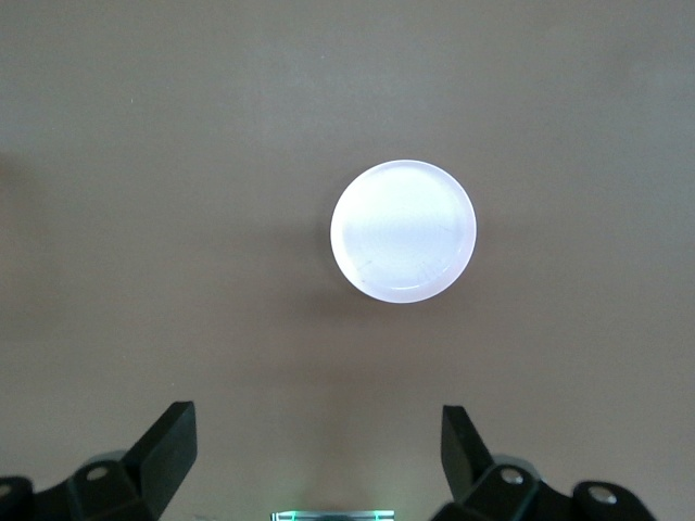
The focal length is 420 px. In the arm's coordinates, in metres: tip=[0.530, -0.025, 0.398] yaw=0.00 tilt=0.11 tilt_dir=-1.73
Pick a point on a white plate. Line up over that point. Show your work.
White plate: at (404, 217)
Spot straight below the gripper: (343, 242)
Gap right in the picture ≈ 0.079 m
Gap up in the picture ≈ 0.031 m
Picture right, in the arm's axes = (cos(yaw), sin(yaw)) = (cos(0.00), sin(0.00)) = (1.000, 0.000)
Picture up, in the arm's axes = (-sin(yaw), cos(yaw)) = (0.000, 1.000)
Move = gap right × picture right + gap up × picture up = 0.079 × (1.000, 0.000) + 0.031 × (0.000, 1.000) = (0.079, 0.031) m
Target = tip + move = (0.530, -0.025) + (0.079, 0.031) = (0.609, 0.006) m
Length of the move = √(0.079² + 0.031²) = 0.085 m
Lined up already (within 0.02 m)? 0.085 ≥ 0.02, so no
